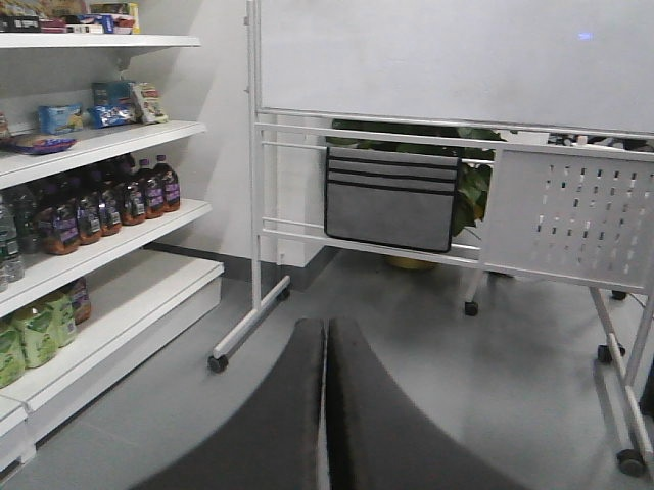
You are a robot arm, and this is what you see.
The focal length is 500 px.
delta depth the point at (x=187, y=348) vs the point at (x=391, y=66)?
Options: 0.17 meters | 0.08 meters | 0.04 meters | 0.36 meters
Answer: 0.36 meters
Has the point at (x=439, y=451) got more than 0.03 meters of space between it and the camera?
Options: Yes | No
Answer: Yes
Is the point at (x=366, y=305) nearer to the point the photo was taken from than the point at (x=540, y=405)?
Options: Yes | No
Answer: No
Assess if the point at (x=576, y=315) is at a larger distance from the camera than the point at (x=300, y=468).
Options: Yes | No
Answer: Yes
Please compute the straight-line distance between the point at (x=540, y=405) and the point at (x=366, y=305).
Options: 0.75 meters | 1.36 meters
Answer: 0.75 meters
